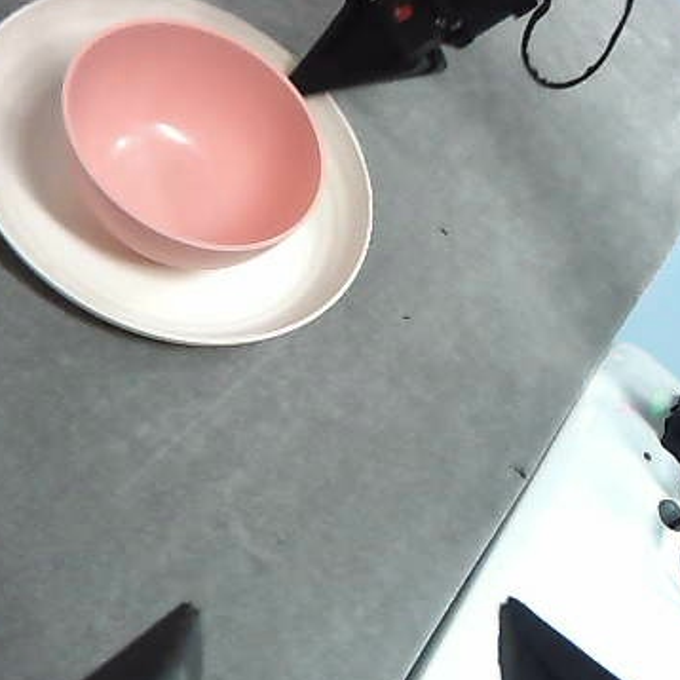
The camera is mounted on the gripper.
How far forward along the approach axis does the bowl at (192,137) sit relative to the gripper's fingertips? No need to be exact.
~15 in
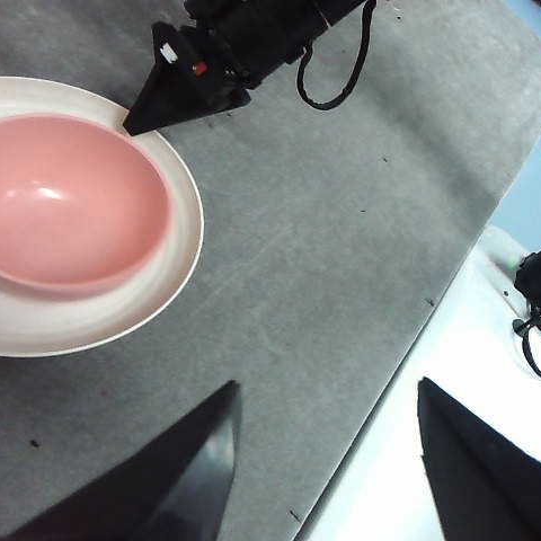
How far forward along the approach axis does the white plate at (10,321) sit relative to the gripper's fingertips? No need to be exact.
~6 in
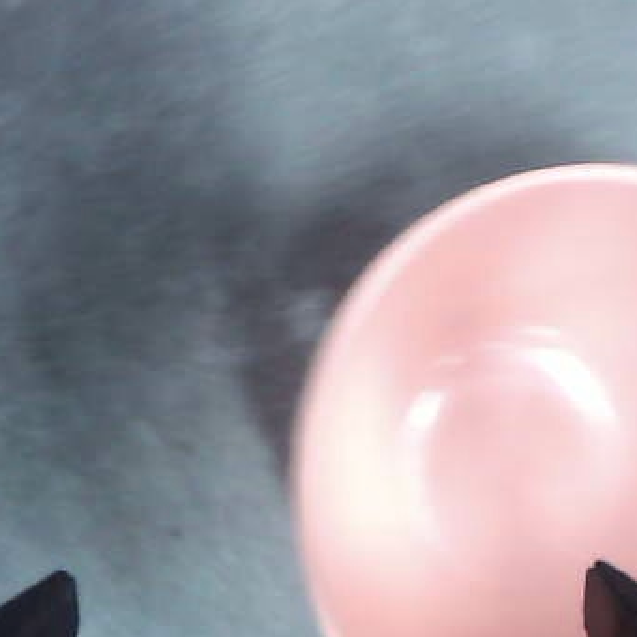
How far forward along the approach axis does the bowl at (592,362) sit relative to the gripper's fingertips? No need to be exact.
~4 in
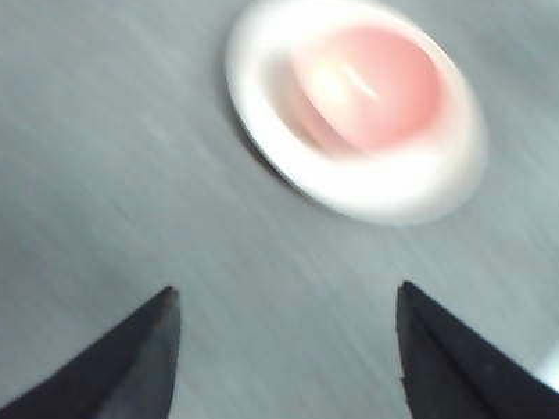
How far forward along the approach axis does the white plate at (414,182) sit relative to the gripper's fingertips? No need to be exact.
~13 in
